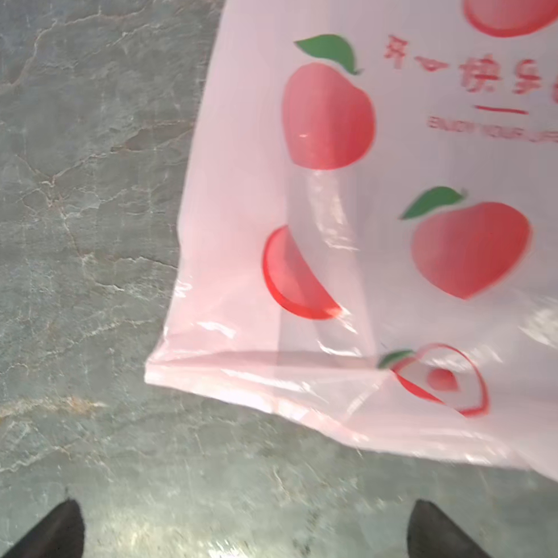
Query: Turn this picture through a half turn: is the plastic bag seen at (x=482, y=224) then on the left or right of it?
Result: Left.
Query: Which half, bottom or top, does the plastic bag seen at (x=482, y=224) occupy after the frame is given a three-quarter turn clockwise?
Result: Top.
